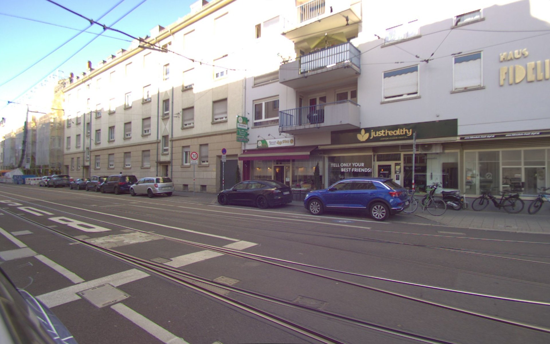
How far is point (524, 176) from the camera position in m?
12.0

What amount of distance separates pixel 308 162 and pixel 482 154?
8.76 m

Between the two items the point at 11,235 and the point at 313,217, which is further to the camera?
the point at 313,217

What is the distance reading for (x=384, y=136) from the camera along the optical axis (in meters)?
14.1

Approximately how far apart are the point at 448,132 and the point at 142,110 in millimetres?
27520

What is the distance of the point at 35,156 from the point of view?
2124 inches

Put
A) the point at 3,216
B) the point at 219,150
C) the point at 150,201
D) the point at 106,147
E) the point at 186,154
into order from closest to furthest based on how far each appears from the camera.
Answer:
the point at 3,216, the point at 150,201, the point at 219,150, the point at 186,154, the point at 106,147

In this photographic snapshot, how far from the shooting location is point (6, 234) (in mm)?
7238

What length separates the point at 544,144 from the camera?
1161 centimetres

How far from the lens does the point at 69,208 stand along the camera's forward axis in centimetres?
1311

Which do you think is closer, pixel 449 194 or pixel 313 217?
pixel 313 217

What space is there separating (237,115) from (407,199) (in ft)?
44.9

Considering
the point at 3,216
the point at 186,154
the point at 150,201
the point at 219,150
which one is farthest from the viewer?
the point at 186,154

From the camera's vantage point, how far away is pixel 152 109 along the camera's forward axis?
2840 centimetres

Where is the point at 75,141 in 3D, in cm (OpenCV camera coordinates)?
(-2883, -424, 4216)

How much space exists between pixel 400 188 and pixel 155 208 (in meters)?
10.5

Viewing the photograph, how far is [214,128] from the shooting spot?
2225cm

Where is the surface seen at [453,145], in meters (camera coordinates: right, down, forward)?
(8.48, -1.14, 13.28)

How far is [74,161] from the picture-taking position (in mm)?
42261

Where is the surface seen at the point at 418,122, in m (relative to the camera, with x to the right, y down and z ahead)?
(6.78, -2.15, 13.15)

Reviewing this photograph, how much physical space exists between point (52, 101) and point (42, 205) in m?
39.2

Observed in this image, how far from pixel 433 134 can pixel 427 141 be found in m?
0.39
